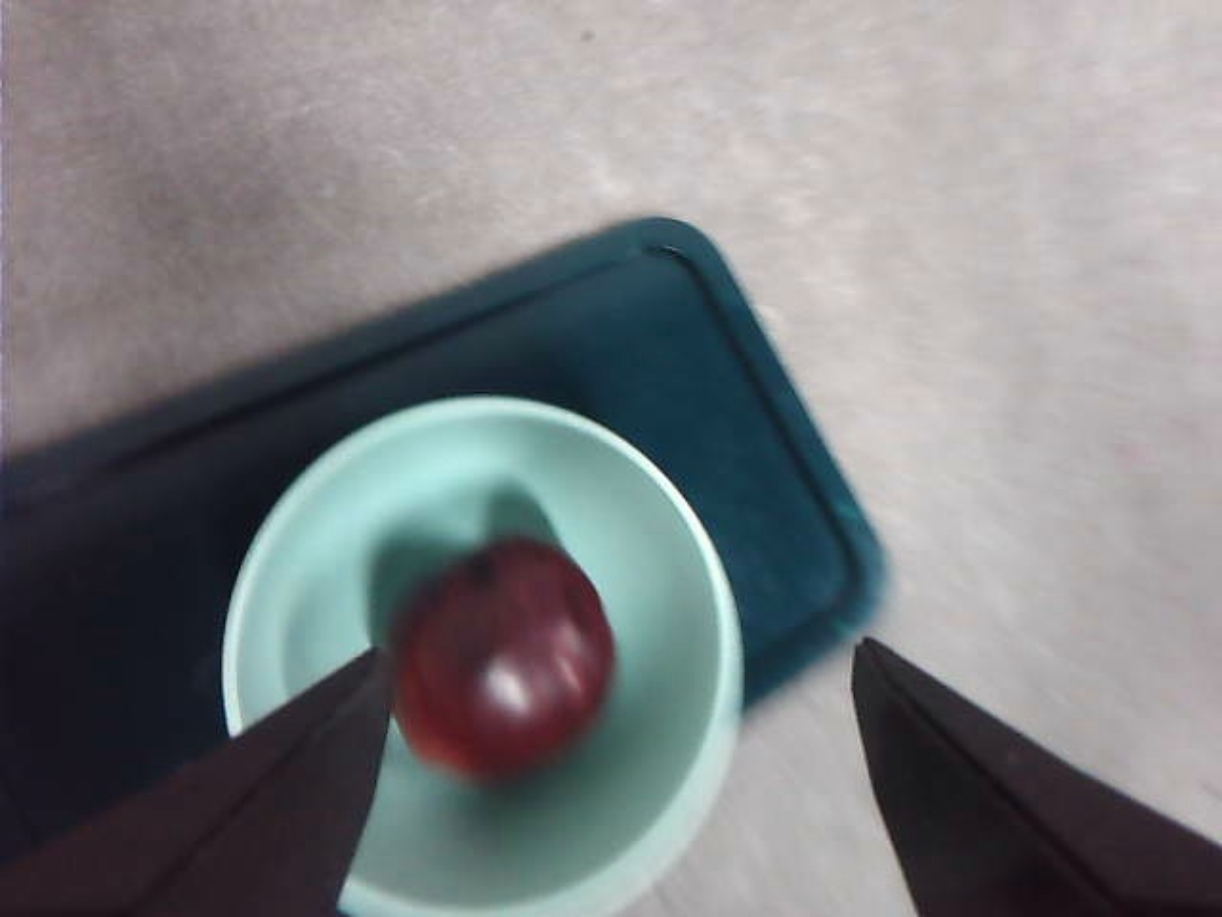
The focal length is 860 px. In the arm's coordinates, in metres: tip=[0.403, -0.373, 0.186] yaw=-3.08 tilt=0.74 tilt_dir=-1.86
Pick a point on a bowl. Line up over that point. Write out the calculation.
Bowl: pixel (447, 476)
Where the gripper would land: (507, 706)
Offset right in the picture ≈ -0.016 m
Offset up in the picture ≈ 0.070 m
Picture right, in the arm's axes = (cos(yaw), sin(yaw)) = (cos(-3.08), sin(-3.08)) = (-0.998, -0.062)
Picture up, in the arm's axes = (-sin(yaw), cos(yaw)) = (0.062, -0.998)
Move = offset right * picture right + offset up * picture up = -0.016 * (-0.998, -0.062) + 0.070 * (0.062, -0.998) = (0.020, -0.069) m
New position = tip + move = (0.403, -0.373) + (0.020, -0.069) = (0.423, -0.442) m
Length of the move = sqrt(0.020^2 + (-0.069)^2) = 0.072 m
Lined up already (within 0.02 m)? 0.072 >= 0.02, so no
